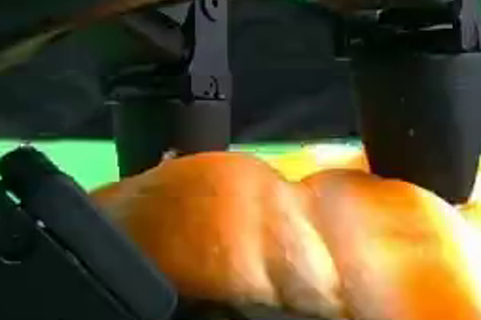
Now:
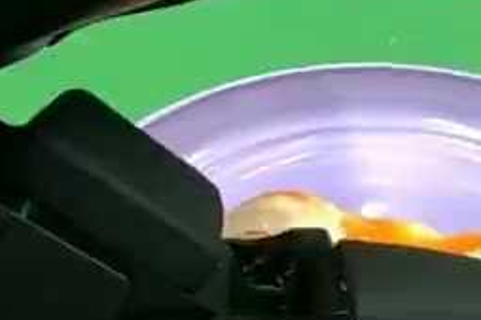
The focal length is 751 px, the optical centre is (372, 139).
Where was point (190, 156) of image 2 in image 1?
out of view
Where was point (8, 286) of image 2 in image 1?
on the gripper
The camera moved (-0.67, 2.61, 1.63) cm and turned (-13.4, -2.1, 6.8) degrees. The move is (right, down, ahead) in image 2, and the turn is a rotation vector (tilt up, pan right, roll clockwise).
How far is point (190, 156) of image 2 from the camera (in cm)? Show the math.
In image 1: out of view, so can't triangulate
Estimated depth ≈ 24.5 cm
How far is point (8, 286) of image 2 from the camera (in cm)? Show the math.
In image 1: it moves with the camera, so can't triangulate
Estimated depth ≈ 8.1 cm
